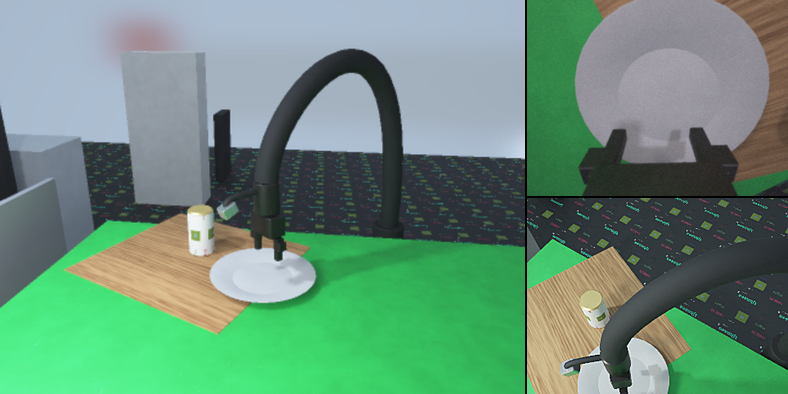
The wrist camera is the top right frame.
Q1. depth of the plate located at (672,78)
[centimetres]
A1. Looks like 18.7cm.

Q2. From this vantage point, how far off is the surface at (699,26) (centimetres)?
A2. Roughly 15.3cm.

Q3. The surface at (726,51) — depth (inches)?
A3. Somewhere near 6.4in.

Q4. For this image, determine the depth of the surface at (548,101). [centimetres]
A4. I'd estimate 21.6cm.

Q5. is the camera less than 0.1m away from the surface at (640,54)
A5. no

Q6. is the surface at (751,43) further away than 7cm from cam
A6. yes

